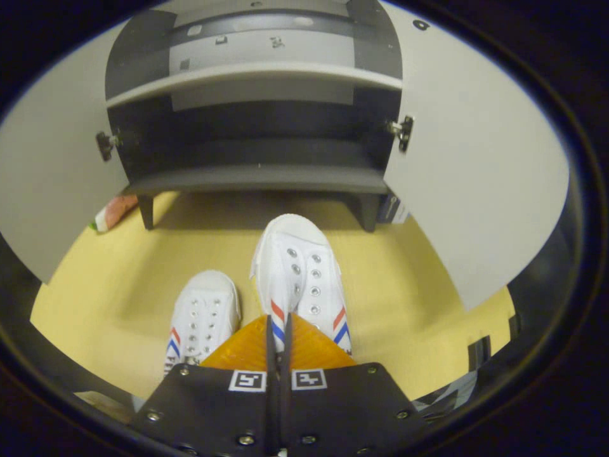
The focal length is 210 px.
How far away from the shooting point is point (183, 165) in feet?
1.047

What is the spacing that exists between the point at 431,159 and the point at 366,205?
0.573 feet

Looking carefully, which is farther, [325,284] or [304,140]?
[304,140]

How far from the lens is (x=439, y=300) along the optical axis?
27.2 centimetres

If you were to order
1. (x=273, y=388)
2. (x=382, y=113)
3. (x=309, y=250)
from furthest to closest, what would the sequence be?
(x=382, y=113)
(x=309, y=250)
(x=273, y=388)

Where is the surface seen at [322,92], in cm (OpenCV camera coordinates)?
(6.7, -43.1, 45.0)

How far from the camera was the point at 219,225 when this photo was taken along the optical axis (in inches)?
14.39

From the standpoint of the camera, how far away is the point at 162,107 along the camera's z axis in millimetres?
325

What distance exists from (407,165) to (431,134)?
6.5 centimetres

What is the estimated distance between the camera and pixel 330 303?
14.9cm

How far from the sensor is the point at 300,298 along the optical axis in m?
0.149

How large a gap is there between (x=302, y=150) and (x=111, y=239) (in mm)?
485

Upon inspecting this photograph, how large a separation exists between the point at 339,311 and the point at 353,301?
13.9 centimetres

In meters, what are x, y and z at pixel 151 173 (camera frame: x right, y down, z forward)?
(-0.286, -0.124, 0.294)

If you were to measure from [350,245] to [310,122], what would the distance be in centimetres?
40.8

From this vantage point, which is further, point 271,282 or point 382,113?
point 382,113

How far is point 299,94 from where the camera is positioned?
449 millimetres

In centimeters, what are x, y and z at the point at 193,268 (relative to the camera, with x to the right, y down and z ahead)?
(-17.6, 7.3, 28.3)

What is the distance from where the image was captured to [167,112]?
357mm

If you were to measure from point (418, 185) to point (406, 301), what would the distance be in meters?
0.195

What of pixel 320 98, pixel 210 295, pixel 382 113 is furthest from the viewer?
pixel 320 98

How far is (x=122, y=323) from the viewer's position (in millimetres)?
179

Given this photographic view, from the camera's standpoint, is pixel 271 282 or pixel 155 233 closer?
pixel 271 282
